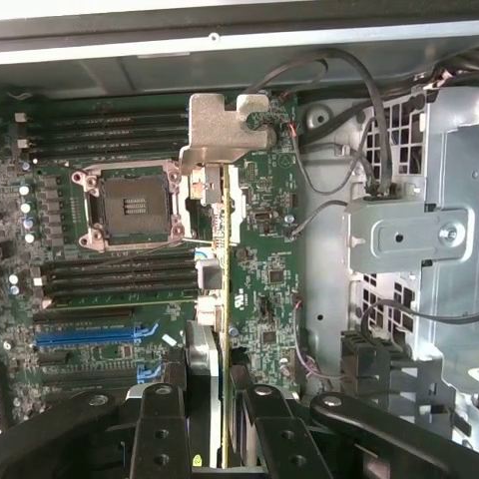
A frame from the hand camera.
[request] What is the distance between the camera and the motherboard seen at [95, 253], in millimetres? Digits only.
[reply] 349
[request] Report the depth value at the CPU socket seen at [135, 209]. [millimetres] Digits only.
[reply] 341
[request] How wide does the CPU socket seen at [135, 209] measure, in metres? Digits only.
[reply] 0.086
